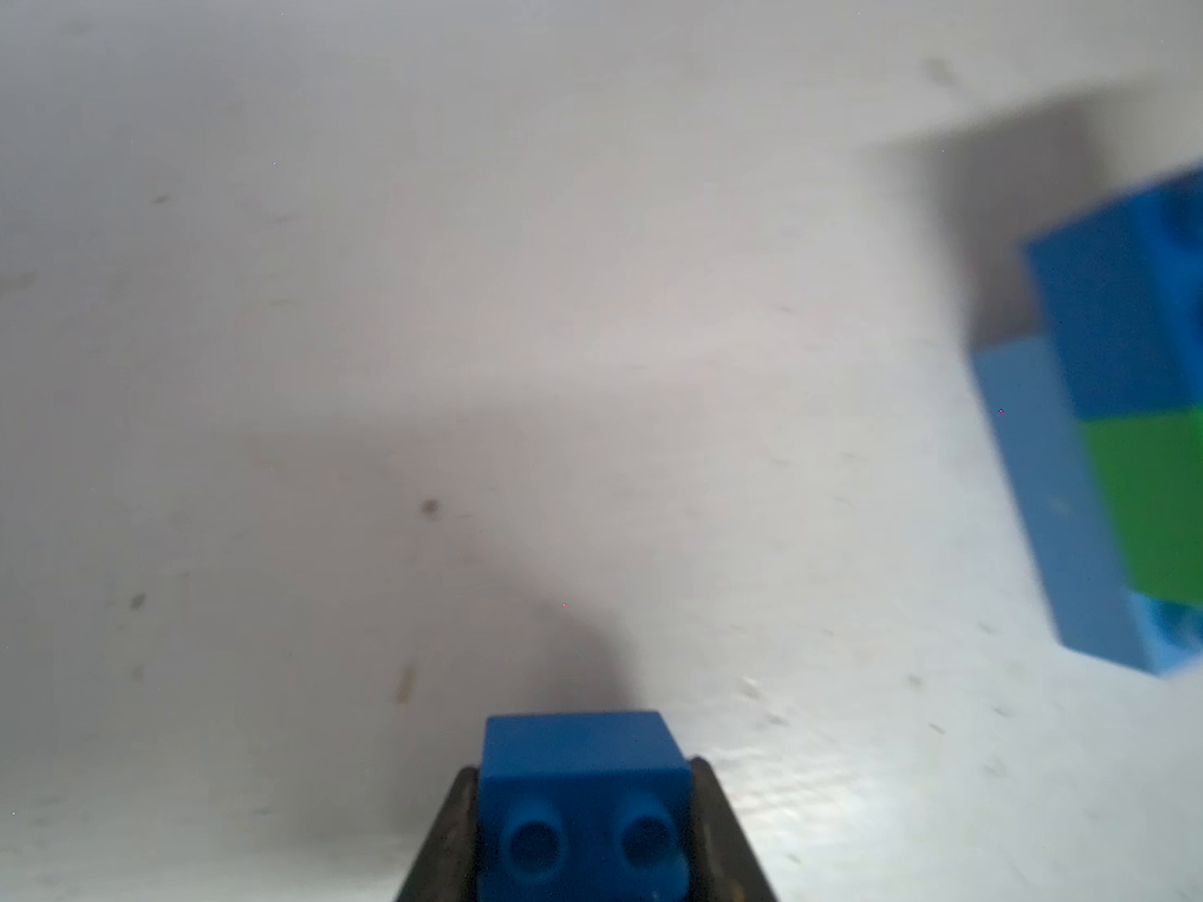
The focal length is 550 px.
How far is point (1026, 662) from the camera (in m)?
0.116
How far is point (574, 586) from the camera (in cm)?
11.0
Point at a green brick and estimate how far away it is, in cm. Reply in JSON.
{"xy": [1194, 476], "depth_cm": 8.6}
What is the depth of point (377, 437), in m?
0.108
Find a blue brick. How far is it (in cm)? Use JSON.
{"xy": [586, 781], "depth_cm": 8.0}
